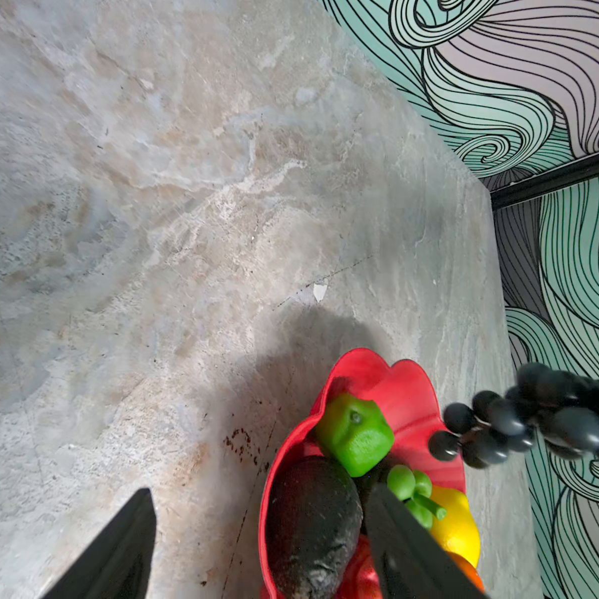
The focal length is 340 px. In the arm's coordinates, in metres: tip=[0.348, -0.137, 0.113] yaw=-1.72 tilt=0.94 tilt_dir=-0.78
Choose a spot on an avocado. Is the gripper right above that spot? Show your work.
Avocado: at (313, 518)
Spot straight below the gripper: (127, 454)
Gap right in the picture ≈ 0.083 m
Gap up in the picture ≈ -0.032 m
Picture right, in the arm's axes = (cos(yaw), sin(yaw)) = (cos(-1.72), sin(-1.72)) = (-0.149, -0.989)
Picture up, in the arm's axes = (-sin(yaw), cos(yaw)) = (0.989, -0.149)
Move = gap right × picture right + gap up × picture up = 0.083 × (-0.149, -0.989) + (-0.032) × (0.989, -0.149) = (-0.044, -0.077) m
Target = tip + move = (0.348, -0.137) + (-0.044, -0.077) = (0.304, -0.214) m
Distance to move = √((-0.044)² + (-0.077)²) = 0.089 m
Lined up (within 0.02 m)? 0.089 ≥ 0.02, so no
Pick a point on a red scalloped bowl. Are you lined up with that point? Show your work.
Red scalloped bowl: at (396, 385)
Spot straight below the gripper: (127, 454)
Gap right in the picture ≈ 0.203 m
Gap up in the picture ≈ 0.035 m
Picture right, in the arm's axes = (cos(yaw), sin(yaw)) = (cos(-1.72), sin(-1.72)) = (-0.149, -0.989)
Picture up, in the arm's axes = (-sin(yaw), cos(yaw)) = (0.989, -0.149)
Move = gap right × picture right + gap up × picture up = 0.203 × (-0.149, -0.989) + 0.035 × (0.989, -0.149) = (0.004, -0.206) m
Target = tip + move = (0.348, -0.137) + (0.004, -0.206) = (0.352, -0.343) m
Distance to move = √(0.004² + (-0.206)²) = 0.206 m
Lined up (within 0.02 m)? 0.206 ≥ 0.02, so no
